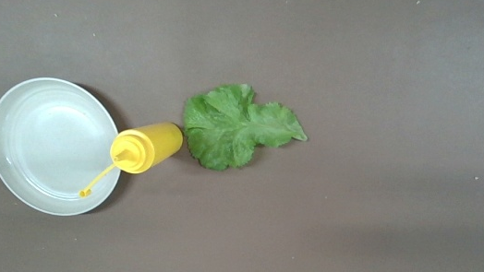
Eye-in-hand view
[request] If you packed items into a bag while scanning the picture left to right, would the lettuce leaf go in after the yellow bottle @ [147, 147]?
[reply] yes
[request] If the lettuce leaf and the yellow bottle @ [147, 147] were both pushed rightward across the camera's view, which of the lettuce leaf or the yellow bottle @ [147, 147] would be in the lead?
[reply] the lettuce leaf
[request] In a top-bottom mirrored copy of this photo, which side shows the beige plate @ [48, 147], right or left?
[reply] left
